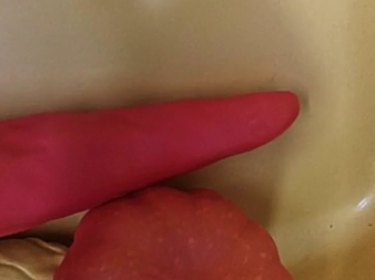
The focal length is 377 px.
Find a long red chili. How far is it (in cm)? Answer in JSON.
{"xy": [58, 165], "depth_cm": 10.3}
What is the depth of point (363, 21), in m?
0.122
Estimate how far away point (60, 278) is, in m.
0.105
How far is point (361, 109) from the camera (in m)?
0.137
